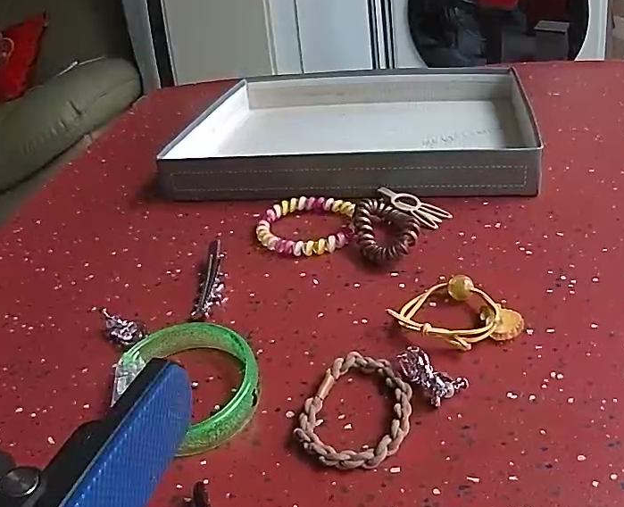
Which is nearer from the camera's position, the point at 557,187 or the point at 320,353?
the point at 320,353

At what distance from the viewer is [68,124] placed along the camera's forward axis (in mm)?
1017

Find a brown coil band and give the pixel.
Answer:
(386,228)

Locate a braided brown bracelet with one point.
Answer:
[354,425]

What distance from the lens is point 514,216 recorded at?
0.344 m

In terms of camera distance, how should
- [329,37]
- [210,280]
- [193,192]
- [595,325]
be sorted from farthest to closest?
[329,37] > [193,192] > [210,280] > [595,325]

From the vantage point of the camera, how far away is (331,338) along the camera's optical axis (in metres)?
0.279

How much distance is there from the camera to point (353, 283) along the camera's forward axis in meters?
0.313

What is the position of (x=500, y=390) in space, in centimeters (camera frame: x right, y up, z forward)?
(8.2, -6.2, 22.9)

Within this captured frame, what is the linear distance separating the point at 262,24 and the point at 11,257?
3.054 feet

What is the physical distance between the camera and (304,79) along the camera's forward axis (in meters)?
0.565

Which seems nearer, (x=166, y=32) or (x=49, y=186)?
(x=49, y=186)

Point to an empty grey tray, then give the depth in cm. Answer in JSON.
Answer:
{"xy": [345, 175], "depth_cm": 38.4}

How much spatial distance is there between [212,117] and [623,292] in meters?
0.392

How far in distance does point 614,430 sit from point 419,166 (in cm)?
22.5

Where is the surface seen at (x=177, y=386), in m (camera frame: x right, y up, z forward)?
(-0.029, -0.028, 0.111)

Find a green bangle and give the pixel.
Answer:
(229, 394)

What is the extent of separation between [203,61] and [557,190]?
1067 mm

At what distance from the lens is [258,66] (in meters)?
1.229

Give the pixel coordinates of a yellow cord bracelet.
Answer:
[457,313]

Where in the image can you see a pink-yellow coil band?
(305, 228)

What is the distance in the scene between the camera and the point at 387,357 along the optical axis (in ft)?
0.853

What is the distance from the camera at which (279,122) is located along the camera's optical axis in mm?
548
